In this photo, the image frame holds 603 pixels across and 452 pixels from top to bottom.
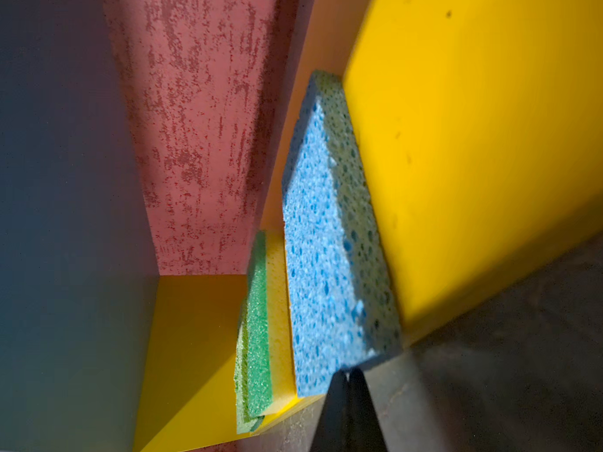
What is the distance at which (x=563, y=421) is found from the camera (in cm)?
5.1

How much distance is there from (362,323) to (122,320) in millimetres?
268

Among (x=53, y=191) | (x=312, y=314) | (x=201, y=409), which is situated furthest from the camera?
(x=201, y=409)

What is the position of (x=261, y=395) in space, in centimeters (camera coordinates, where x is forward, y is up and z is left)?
(19.5, -10.0, 2.4)

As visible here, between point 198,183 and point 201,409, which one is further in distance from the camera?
point 198,183

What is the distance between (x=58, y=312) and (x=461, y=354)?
0.192 m

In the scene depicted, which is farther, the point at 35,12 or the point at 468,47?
the point at 35,12

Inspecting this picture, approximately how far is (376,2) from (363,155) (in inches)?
2.10

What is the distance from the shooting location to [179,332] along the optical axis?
0.416 meters

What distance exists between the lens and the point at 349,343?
0.085 meters

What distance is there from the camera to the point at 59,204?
16.8 centimetres

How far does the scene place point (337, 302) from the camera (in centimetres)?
9.4

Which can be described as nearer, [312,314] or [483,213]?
[483,213]

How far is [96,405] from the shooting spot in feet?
0.756

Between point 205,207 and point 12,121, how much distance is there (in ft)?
1.452

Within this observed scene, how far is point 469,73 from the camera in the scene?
62 millimetres

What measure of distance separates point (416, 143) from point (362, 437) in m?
0.070

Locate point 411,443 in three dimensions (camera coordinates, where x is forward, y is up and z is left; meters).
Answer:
(0.095, -0.067, -0.037)

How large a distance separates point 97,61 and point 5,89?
0.275 ft

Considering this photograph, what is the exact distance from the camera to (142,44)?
341 mm

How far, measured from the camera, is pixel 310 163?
12.6 centimetres

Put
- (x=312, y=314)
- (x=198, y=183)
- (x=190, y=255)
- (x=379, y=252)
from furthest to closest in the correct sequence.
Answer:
(x=190, y=255) → (x=198, y=183) → (x=312, y=314) → (x=379, y=252)

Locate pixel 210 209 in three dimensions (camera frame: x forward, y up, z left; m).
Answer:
(0.575, 0.029, 0.162)
